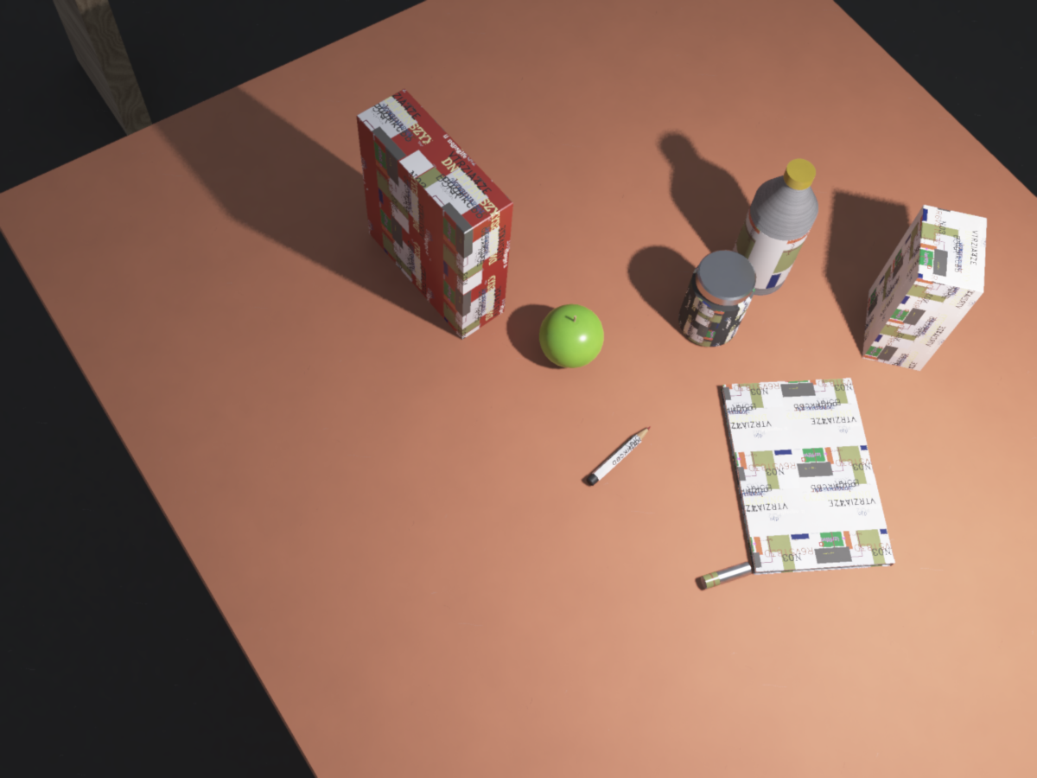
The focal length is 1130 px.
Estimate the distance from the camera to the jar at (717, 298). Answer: 118.6 cm.
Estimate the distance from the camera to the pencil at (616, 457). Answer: 119.9 cm.
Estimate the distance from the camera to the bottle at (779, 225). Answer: 119.2 cm.
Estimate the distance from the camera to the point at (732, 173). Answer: 138.8 cm.
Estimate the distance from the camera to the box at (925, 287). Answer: 113.9 cm.
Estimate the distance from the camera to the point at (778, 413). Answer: 123.2 cm.
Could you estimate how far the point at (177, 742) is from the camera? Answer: 173.5 cm.
